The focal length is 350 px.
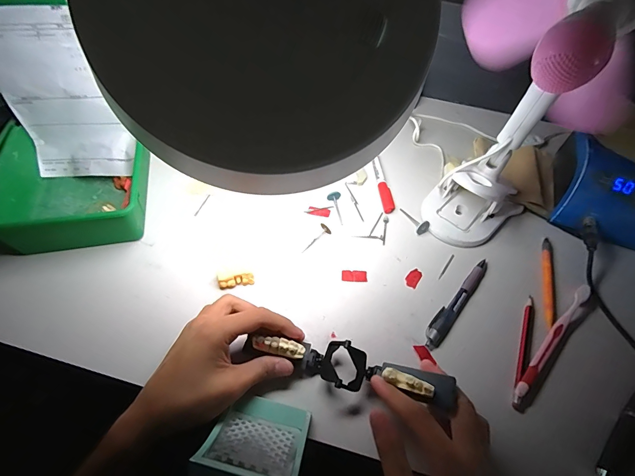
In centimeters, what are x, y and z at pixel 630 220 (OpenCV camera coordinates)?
(39.9, -2.2, 44.4)

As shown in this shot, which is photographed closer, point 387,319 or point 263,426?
point 263,426

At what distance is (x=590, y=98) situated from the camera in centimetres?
43.1

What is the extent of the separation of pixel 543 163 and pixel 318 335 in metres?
0.446

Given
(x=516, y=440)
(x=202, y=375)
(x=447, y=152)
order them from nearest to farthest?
1. (x=202, y=375)
2. (x=516, y=440)
3. (x=447, y=152)

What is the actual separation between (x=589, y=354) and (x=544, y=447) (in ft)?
0.396

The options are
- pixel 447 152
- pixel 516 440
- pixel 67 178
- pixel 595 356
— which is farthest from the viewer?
pixel 447 152

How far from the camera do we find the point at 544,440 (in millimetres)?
319

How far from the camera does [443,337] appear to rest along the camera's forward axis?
0.375 m

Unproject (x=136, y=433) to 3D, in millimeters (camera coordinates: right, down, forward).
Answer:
(-141, 153, 272)

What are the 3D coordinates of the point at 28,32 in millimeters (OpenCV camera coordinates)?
(-311, -221, 375)

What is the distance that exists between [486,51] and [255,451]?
0.509 meters

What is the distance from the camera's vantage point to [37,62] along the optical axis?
1.288 ft

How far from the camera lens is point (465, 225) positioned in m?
0.451

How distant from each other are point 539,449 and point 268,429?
0.243 metres

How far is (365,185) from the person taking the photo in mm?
493

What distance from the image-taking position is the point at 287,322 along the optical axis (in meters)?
0.327

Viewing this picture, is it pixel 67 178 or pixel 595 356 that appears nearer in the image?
pixel 595 356

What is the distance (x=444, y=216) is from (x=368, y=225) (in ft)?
0.330

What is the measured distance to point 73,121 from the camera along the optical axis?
44.1 cm

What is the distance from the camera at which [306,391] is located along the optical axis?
0.334m

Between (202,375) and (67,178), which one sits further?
(67,178)

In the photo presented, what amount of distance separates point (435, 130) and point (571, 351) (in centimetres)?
37.0
